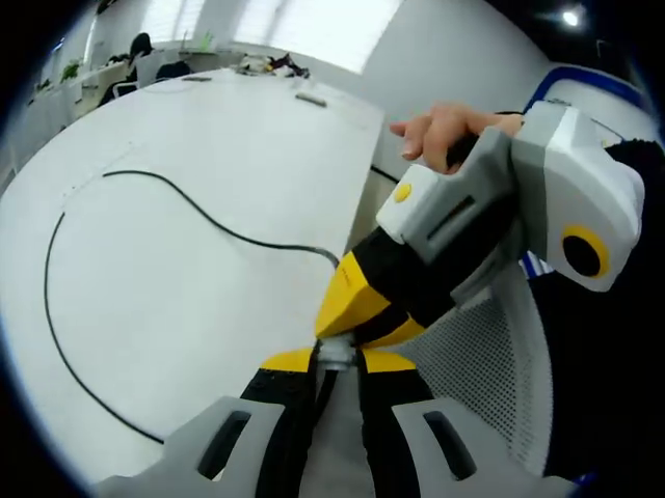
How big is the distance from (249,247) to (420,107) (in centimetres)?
225.5

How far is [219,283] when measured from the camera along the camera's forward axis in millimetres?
261

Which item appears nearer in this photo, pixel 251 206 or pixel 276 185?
pixel 251 206

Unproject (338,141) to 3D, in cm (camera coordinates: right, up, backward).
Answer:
(1.0, 37.3, -68.5)

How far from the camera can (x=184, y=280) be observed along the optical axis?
23.9 cm

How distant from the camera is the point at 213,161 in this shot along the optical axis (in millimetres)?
392

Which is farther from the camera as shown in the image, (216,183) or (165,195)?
(216,183)

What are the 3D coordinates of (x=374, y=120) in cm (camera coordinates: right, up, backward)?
(23.0, 76.4, -111.6)

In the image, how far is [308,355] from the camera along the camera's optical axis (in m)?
0.10

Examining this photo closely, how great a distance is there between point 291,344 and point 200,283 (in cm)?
14.4

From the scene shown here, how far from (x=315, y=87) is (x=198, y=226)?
4.736ft

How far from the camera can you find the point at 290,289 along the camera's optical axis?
30.1 cm

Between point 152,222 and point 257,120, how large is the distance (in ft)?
1.60

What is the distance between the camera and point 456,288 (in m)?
0.10

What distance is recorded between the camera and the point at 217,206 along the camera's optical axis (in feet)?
1.09

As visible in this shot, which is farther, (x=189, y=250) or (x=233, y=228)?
(x=233, y=228)

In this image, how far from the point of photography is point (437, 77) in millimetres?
1459

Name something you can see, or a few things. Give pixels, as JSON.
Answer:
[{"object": "small grey cable gland", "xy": [335, 356]}]
